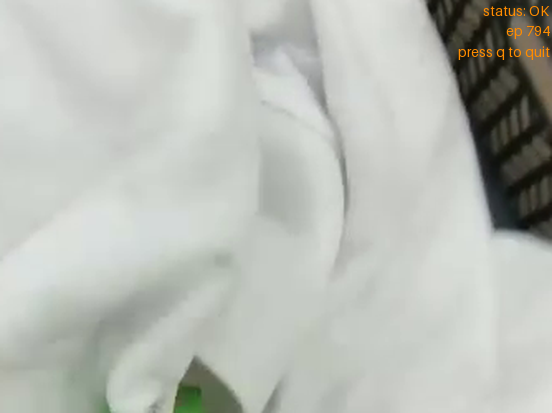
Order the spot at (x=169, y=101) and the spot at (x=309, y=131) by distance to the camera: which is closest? Out of the spot at (x=169, y=101) and the spot at (x=309, y=131), closest to the camera is the spot at (x=169, y=101).
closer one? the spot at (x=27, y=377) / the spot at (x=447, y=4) Of the spot at (x=27, y=377) and the spot at (x=447, y=4), the one in front from the camera's view is the spot at (x=27, y=377).
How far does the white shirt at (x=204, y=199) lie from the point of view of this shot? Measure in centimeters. The white shirt at (x=204, y=199) lies at roughly 12.7 centimeters from the camera.
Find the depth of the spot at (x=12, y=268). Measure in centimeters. The depth at the spot at (x=12, y=268) is 12.1 centimeters.
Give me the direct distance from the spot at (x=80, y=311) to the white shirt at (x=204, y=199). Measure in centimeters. The straight-line distance between the spot at (x=80, y=311) and the white shirt at (x=204, y=199) is 3.5 centimeters.
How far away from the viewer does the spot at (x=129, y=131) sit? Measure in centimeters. The spot at (x=129, y=131) lies at roughly 13.6 centimeters from the camera.
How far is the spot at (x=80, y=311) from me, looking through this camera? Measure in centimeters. From the lens, the spot at (x=80, y=311) is about 12.0 centimeters away.
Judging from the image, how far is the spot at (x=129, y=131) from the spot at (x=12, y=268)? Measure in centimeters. The 3D distance between the spot at (x=129, y=131) and the spot at (x=12, y=268) comes to 4.1 centimeters.
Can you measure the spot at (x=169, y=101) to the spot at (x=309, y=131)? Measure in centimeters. The spot at (x=169, y=101) and the spot at (x=309, y=131) are 4.5 centimeters apart.
